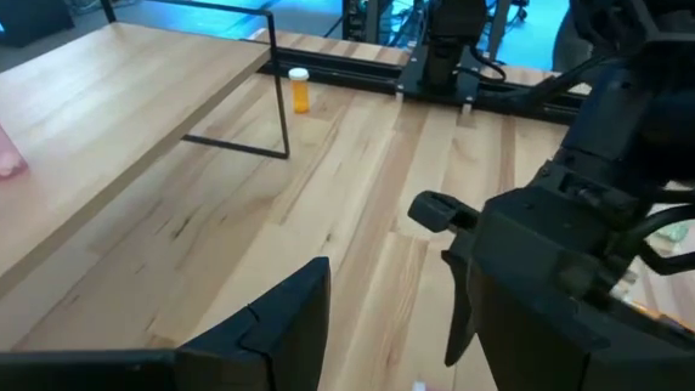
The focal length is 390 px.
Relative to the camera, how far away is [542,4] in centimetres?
317.9

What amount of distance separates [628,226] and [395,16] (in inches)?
102.12

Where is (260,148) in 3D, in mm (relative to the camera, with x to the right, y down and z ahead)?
(-115, -62, 532)

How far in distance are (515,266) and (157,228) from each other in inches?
14.73

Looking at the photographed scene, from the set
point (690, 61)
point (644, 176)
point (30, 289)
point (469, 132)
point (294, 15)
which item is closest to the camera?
point (690, 61)

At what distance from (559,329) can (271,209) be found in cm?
40.3

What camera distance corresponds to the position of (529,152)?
53.3 cm

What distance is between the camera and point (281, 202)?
45.6cm

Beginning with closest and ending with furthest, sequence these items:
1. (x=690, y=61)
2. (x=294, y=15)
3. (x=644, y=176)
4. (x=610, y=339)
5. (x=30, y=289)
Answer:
(x=610, y=339) < (x=690, y=61) < (x=644, y=176) < (x=30, y=289) < (x=294, y=15)

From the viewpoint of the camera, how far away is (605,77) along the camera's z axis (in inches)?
8.10

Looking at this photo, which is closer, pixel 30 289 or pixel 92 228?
pixel 30 289

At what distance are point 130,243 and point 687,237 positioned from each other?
600mm

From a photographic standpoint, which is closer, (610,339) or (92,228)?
(610,339)

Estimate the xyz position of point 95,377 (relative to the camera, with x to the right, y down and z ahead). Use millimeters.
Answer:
(-23, 17, 37)

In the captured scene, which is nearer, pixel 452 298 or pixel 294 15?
pixel 452 298

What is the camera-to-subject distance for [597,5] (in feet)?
0.63

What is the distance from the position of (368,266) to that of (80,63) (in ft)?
1.10

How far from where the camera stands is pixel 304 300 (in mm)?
77

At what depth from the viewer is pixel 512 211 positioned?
0.584 feet

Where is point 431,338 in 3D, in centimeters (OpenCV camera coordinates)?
(7.3, 12.3, 33.1)

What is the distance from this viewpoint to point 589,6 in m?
0.20

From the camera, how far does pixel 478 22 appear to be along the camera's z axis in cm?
53.1

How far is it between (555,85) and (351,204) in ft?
1.17
